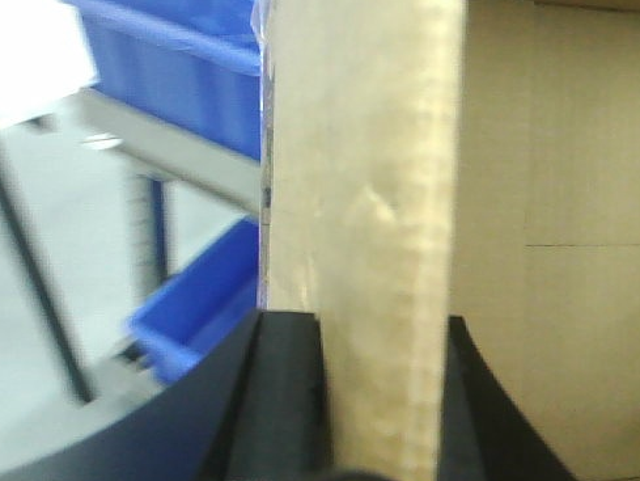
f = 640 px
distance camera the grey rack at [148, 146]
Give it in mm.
869
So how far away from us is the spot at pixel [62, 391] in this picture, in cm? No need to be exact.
159
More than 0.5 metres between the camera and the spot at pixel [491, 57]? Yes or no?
No.
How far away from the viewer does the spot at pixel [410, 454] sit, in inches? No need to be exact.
3
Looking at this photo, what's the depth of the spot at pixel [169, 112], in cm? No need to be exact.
80
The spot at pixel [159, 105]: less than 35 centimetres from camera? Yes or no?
No.
